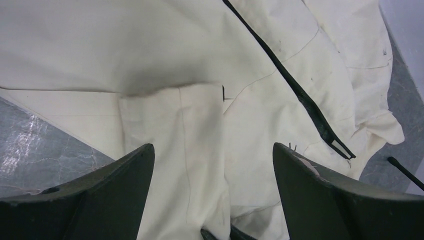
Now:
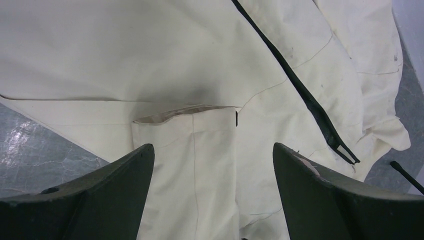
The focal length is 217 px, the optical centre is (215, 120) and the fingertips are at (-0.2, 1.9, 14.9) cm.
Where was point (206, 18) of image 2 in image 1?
[194, 11]
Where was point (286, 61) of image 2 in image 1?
[274, 54]
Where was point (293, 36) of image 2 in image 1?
[280, 30]
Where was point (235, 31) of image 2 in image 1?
[223, 24]
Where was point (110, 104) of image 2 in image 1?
[102, 95]
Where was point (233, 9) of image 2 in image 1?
[221, 4]
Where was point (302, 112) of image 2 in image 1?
[293, 104]
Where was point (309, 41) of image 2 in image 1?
[296, 35]
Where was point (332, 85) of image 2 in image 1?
[321, 79]
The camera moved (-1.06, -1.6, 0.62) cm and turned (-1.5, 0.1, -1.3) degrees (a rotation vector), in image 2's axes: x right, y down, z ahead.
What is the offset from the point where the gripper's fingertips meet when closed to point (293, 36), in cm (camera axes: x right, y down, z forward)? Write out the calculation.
In image 1: (280, 30)
Lens distortion: small
Corrected for the turn = (280, 30) rotated by (1.5, -0.1, 1.3) degrees = (282, 25)
Shift in x = 282 - 293 = -11 px
Pixels from centre = 282 - 215 = 67 px
Depth = (focal length · move right - pixels from centre · move ahead) / shift = (217 · (-1.06) - 67 · 0.62) / (-11) = (-230.02 - 41.54) / (-11) = -271.56 / (-11) = 24.7 cm
Right of the camera ≈ 9.0 cm
Down from the camera ≈ -9.7 cm
Offset = (right, down, depth) - fingertips = (9.0, -9.7, 24.7) - (-0.2, 1.9, 14.9) = (9.2, -11.6, 9.8) cm
If I closed now, would that point be between the fingertips? no
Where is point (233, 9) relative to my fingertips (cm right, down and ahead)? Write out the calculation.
In image 1: (221, 4)
Lens distortion: small
Corrected for the turn = (221, 4) rotated by (1.5, -0.1, 1.3) degrees = (223, -3)
Shift in y = -3 - 9 = -12 px
Pixels from centre = -3 - 120 = -123 px
Depth = (focal length · move down - pixels from centre · move ahead) / shift = (217 · (-1.6) - (-123) · 0.62) / (-12) = (-347.2 - (-76.26)) / (-12) = -270.94 / (-12) = 22.6 cm
Right of the camera = (x - centre x) · depth / focal length = (233 - 215) · 22.6 / 217 = 1.9 cm
Down from the camera = (y - centre y) · depth / focal length = (9 - 120) · 22.6 / 217 = -11.6 cm
Offset = (right, down, depth) - fingertips = (1.9, -11.6, 22.6) - (-0.2, 1.9, 14.9) = (2.1, -13.5, 7.7) cm
If I closed now, would that point be between the fingertips? no
